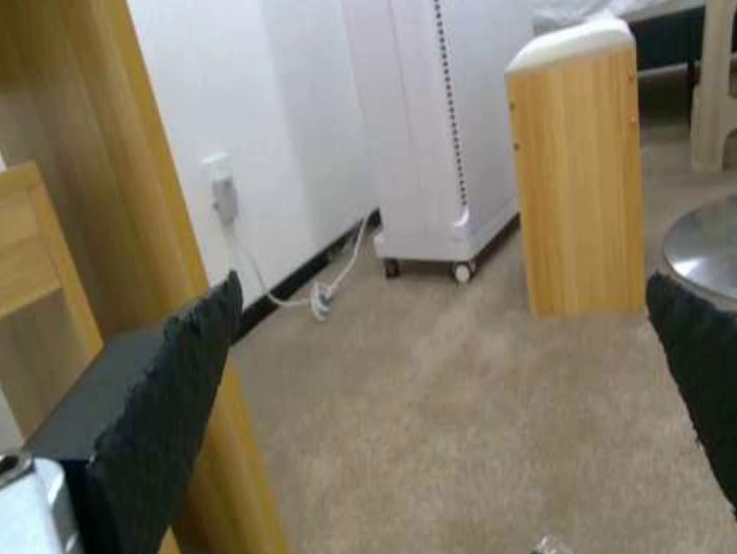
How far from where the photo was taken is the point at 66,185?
2.202 feet

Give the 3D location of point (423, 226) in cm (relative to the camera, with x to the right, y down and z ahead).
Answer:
(15.0, -10.1, 133.0)

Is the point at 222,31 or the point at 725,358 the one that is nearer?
the point at 725,358

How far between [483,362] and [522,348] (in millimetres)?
82

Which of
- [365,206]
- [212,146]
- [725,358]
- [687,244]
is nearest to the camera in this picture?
[725,358]

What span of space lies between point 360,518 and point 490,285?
2.135 feet

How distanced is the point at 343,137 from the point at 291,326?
61.5cm

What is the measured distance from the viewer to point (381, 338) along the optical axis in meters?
1.194

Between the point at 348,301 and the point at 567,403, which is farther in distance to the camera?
the point at 348,301

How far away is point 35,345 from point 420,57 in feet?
2.940

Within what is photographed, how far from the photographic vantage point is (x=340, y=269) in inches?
65.06

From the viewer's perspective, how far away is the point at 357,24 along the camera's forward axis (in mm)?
1270

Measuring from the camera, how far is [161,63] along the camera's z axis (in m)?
1.278

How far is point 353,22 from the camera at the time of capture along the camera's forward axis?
4.184 feet

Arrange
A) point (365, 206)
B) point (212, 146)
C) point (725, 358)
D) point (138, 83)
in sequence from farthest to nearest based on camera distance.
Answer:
point (365, 206) > point (212, 146) > point (138, 83) > point (725, 358)

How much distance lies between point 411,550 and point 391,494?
0.340 feet

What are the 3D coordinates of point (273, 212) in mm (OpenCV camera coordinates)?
(-286, -148, 1548)

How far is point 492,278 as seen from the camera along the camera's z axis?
1.285 m

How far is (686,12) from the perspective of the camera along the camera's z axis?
1.812 meters

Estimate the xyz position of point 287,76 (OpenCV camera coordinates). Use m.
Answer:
(-0.248, -0.469, 1.585)

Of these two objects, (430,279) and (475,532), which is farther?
(430,279)

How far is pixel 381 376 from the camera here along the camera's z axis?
41.72 inches

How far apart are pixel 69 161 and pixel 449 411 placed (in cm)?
64.4
